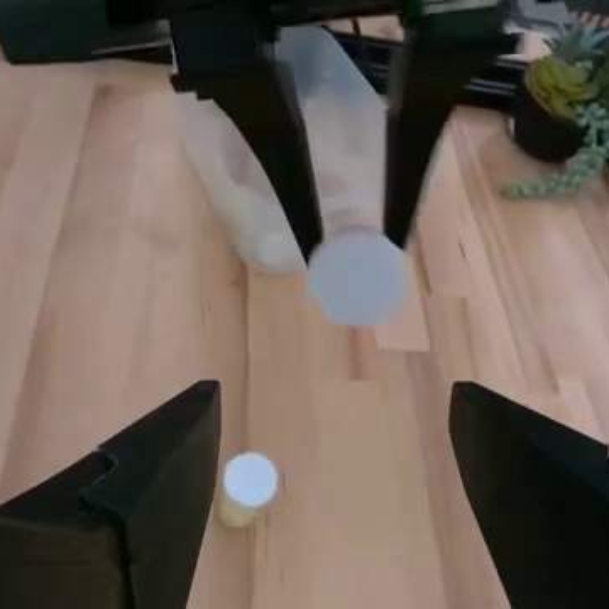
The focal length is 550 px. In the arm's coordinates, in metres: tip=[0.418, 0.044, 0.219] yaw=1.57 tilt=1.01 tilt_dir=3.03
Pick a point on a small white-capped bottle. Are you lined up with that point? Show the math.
Small white-capped bottle: at (249, 482)
Going straight down, the gripper lands at: (237, 593)
Offset right in the picture ≈ -0.002 m
Offset up in the picture ≈ 0.038 m
Picture right, in the arm's axes = (cos(yaw), sin(yaw)) = (cos(1.57), sin(1.57)) = (0.001, 1.000)
Picture up, in the arm's axes = (-sin(yaw), cos(yaw)) = (-1.000, 0.001)
Move = offset right × picture right + offset up × picture up = -0.002 × (0.001, 1.000) + 0.038 × (-1.000, 0.001) = (-0.038, -0.002) m
Goal = tip + move = (0.418, 0.044) + (-0.038, -0.002) = (0.380, 0.042) m
Distance to move = √((-0.038)² + (-0.002)²) = 0.038 m
Lined up (within 0.02 m)? 0.038 ≥ 0.02, so no
